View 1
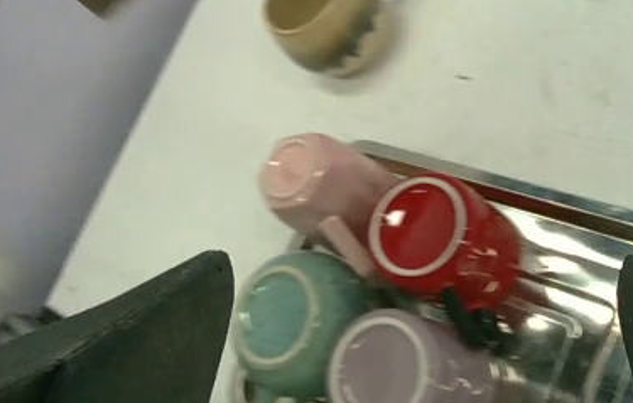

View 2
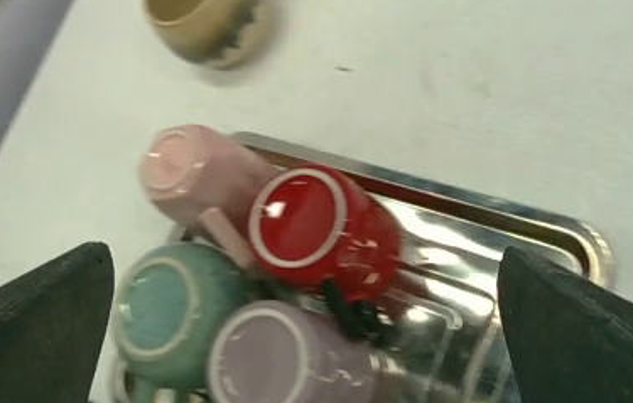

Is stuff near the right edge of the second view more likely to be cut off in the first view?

yes

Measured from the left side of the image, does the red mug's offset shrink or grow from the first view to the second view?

shrink

